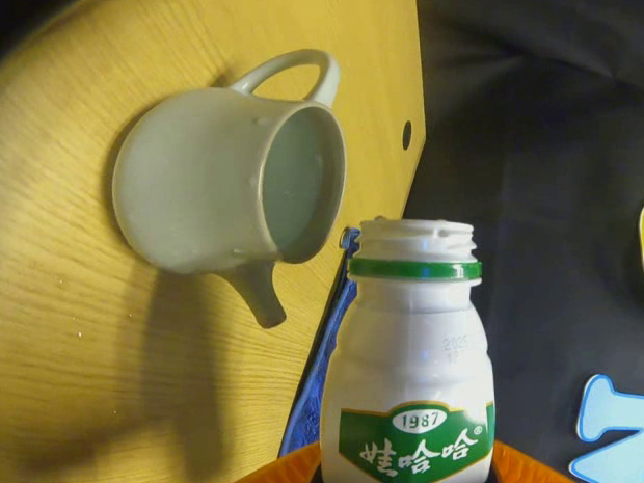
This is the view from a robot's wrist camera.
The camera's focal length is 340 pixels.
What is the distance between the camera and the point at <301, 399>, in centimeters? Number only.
23.4
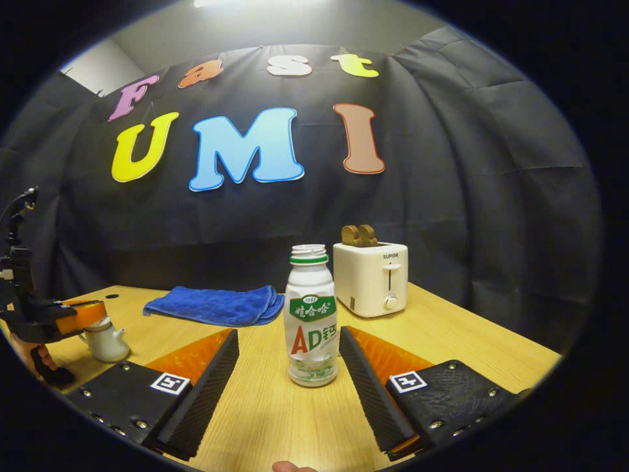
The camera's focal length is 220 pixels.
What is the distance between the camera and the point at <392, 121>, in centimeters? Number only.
62.5
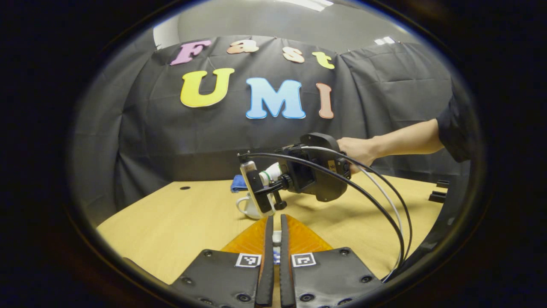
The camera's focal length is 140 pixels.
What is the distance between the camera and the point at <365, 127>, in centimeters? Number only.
84.5
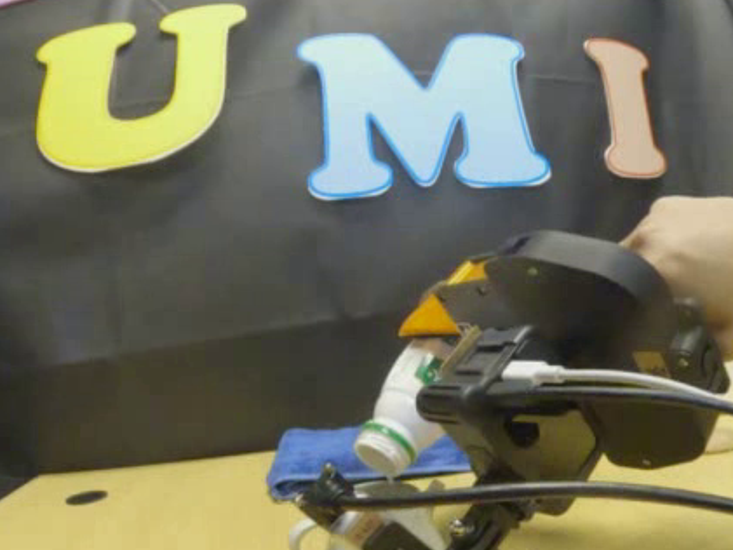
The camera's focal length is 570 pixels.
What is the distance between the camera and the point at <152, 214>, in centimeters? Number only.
79.0
